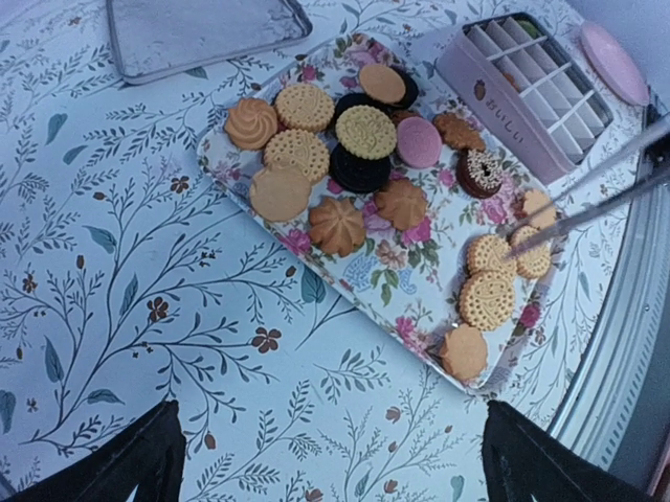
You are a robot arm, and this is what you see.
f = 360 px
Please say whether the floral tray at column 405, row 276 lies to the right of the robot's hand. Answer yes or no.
Yes
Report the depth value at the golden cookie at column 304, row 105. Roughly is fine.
Around 264 millimeters
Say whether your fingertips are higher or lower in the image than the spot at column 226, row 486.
Higher
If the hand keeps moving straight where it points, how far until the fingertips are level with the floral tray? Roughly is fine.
Around 162 millimeters
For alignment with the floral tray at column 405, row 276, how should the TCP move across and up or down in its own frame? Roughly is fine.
Right by 53 millimeters, down by 44 millimeters
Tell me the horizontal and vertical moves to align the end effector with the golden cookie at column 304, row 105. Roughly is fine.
Left by 23 millimeters, up by 73 millimeters
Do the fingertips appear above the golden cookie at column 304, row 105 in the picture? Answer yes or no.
No
